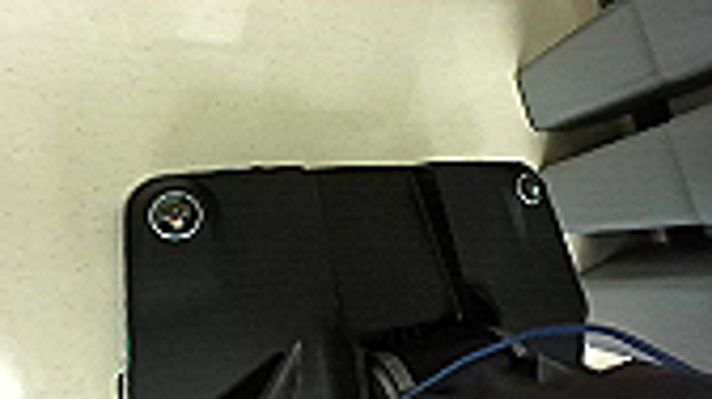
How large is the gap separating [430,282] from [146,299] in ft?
1.186

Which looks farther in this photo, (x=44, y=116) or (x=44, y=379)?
(x=44, y=116)

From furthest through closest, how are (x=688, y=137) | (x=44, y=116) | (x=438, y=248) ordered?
(x=688, y=137) > (x=44, y=116) > (x=438, y=248)

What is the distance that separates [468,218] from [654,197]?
0.576 m

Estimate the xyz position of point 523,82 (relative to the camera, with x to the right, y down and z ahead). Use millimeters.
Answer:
(492, -344, 1127)

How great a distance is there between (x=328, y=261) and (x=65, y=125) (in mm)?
550

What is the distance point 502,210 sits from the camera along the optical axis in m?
0.612

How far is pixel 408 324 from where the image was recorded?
20.31 inches

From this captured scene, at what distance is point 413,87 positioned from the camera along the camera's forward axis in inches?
38.89

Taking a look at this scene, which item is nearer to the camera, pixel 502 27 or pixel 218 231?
pixel 218 231

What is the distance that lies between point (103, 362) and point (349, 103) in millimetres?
686

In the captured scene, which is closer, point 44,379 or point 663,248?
point 44,379

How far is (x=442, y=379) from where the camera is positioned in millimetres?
390

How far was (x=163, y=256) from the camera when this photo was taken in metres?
0.426

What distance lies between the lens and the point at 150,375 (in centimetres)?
39.7

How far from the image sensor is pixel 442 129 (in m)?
0.996

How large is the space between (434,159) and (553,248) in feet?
1.305

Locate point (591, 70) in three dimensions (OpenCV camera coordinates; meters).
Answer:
(0.588, -0.324, 0.957)

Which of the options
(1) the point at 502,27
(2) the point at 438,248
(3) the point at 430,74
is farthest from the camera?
(1) the point at 502,27

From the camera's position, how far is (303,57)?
88.5 centimetres

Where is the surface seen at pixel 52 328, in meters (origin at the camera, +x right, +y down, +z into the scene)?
(-0.472, 0.201, 0.601)

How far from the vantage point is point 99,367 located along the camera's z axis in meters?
0.609

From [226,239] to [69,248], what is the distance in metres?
0.366
